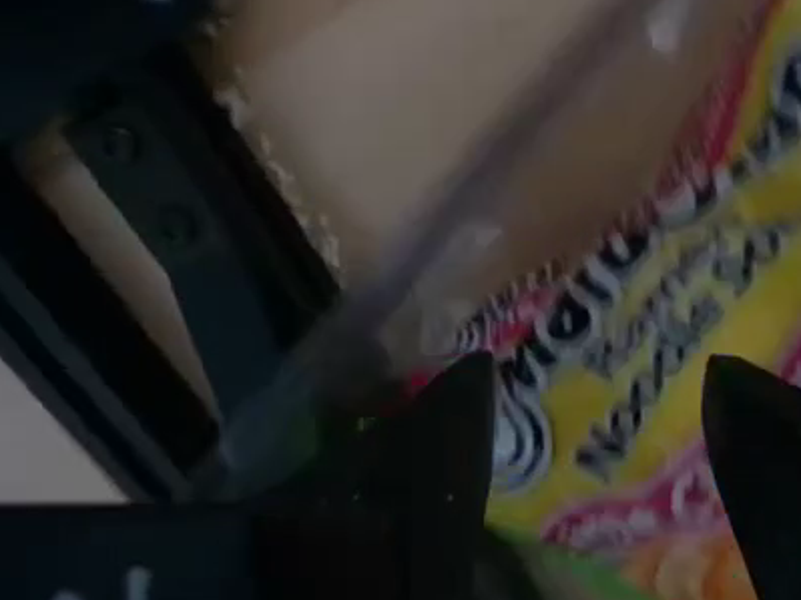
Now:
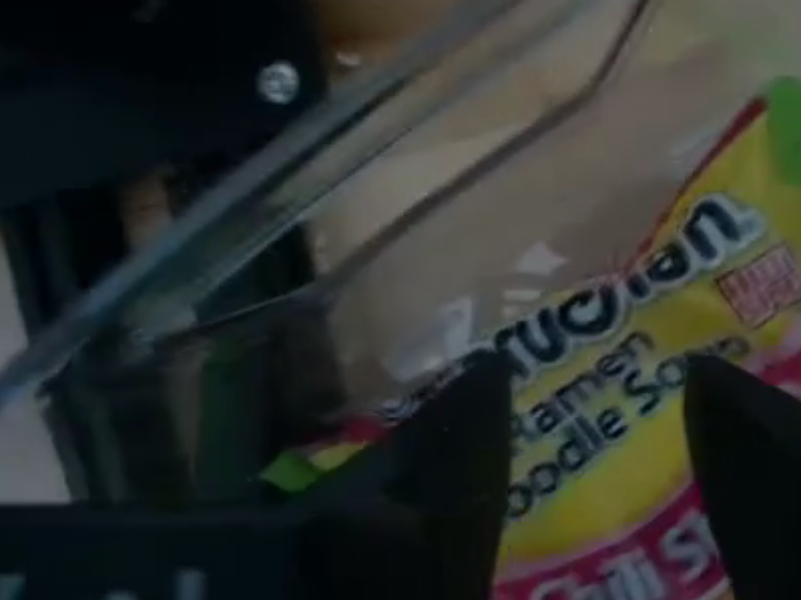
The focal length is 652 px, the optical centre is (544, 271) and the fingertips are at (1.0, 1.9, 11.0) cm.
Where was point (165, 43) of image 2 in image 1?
out of view
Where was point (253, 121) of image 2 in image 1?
[140, 30]
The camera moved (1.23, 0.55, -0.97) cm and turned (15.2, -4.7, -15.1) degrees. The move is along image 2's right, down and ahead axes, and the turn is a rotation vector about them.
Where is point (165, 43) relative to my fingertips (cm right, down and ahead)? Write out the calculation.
Match in image 1: out of view, so can't triangulate
Estimated depth ≈ 15.8 cm
Right of the camera = (x − centre x) × depth / focal length = (165 − 544) × 15.8 / 652 = -9.2 cm
Down from the camera = (y − centre y) × depth / focal length = (43 − 271) × 15.8 / 652 = -5.5 cm
From the fingertips = (right, down, depth) − fingertips = (-9.2, -5.5, 15.8) − (1.0, 1.9, 11.0) = (-10.2, -7.4, 4.8) cm
Would the fingertips close on that exact spot? no
